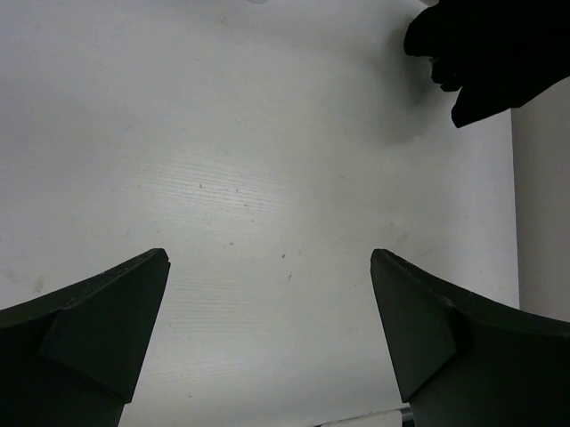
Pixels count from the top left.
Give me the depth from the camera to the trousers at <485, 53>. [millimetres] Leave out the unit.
463
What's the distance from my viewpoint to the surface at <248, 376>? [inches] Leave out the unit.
15.4
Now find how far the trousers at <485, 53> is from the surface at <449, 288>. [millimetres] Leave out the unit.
490
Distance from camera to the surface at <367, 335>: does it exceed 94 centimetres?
no
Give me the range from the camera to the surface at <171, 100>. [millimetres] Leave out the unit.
376
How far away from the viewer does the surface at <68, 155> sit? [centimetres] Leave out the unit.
32.1
